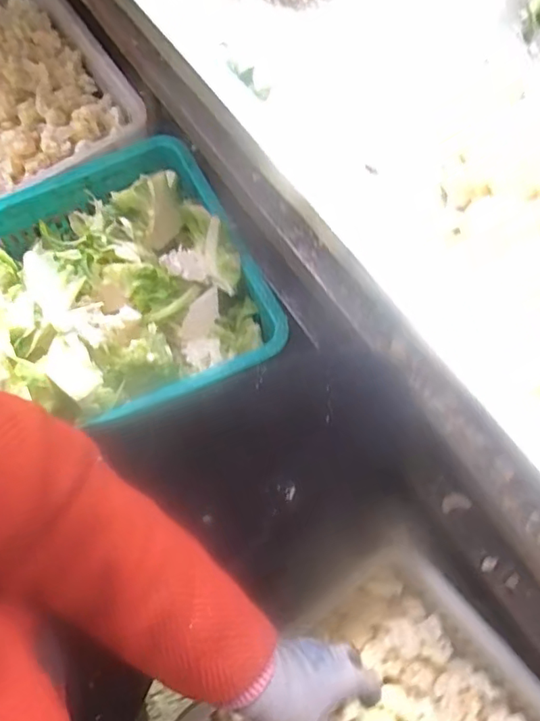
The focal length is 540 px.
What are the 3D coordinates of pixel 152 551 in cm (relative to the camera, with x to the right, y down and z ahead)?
(-7.7, 12.7, 32.4)

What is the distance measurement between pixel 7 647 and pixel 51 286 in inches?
21.08

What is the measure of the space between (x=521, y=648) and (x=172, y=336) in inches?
20.55

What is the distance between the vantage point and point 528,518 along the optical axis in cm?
44.1

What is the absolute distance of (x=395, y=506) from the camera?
2.143 ft

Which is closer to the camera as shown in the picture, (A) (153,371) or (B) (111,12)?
(A) (153,371)

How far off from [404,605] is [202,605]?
1.040ft

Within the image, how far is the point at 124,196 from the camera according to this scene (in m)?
0.661

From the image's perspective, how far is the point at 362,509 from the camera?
26.00 inches

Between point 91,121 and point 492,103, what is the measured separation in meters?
0.532

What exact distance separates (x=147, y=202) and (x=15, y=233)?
20.9cm

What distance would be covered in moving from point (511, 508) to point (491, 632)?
0.175 m

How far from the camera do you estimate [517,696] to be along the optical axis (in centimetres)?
51.4

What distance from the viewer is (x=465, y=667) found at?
0.554m

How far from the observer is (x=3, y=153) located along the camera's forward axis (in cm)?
78.5

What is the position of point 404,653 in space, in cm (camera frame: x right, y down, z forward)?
(13.6, 30.9, 52.6)

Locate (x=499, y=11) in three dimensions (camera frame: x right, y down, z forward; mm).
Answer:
(263, -392, 736)

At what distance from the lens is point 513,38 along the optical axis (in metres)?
0.716

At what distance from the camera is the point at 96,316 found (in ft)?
2.126
